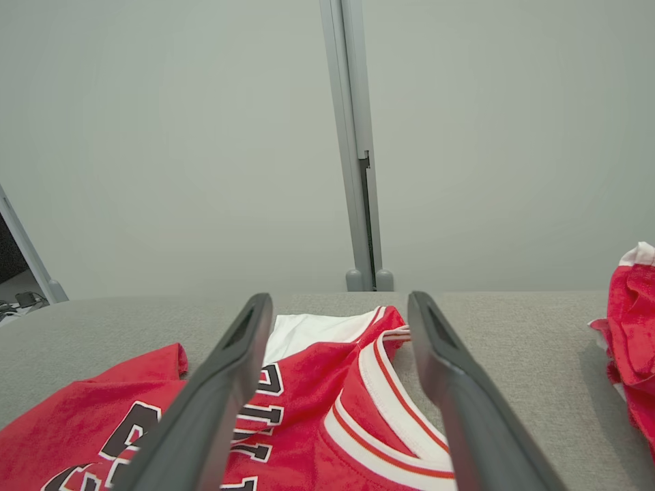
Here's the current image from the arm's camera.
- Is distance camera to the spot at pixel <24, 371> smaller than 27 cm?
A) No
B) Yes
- A
